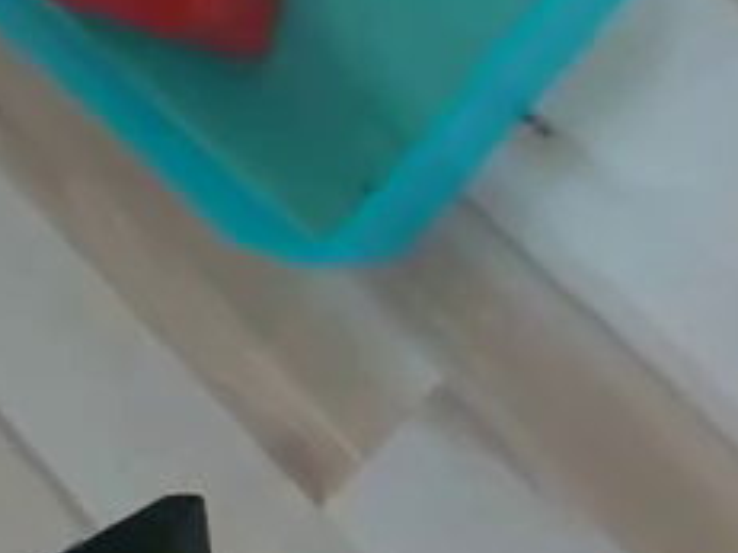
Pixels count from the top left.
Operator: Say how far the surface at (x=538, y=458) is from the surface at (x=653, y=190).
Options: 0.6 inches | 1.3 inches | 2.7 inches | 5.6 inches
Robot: 2.7 inches
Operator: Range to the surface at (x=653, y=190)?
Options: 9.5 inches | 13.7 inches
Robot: 9.5 inches
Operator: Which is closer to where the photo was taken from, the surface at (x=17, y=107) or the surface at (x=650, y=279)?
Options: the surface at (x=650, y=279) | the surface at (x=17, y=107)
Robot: the surface at (x=650, y=279)
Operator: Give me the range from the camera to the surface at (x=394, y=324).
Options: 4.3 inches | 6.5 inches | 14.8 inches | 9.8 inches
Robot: 9.8 inches
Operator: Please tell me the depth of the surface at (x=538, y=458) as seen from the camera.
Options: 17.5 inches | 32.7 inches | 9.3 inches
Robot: 9.3 inches
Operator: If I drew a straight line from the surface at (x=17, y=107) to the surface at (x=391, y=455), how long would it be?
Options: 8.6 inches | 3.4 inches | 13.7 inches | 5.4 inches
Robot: 5.4 inches
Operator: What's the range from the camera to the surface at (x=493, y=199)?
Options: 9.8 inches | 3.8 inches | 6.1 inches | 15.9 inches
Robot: 9.8 inches
